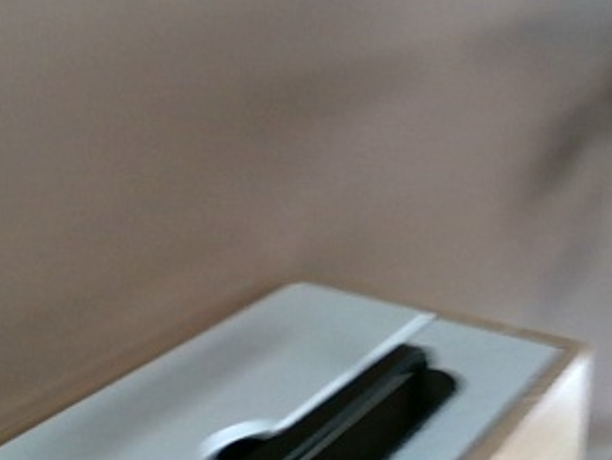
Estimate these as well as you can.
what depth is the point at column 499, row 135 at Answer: Approx. 81.7 centimetres
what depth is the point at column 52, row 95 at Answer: Approx. 39.1 centimetres
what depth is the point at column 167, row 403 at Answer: Approx. 40.6 centimetres
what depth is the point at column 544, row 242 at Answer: Approx. 98.5 centimetres
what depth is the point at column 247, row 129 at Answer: Approx. 50.3 centimetres
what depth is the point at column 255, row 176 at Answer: Approx. 51.7 centimetres
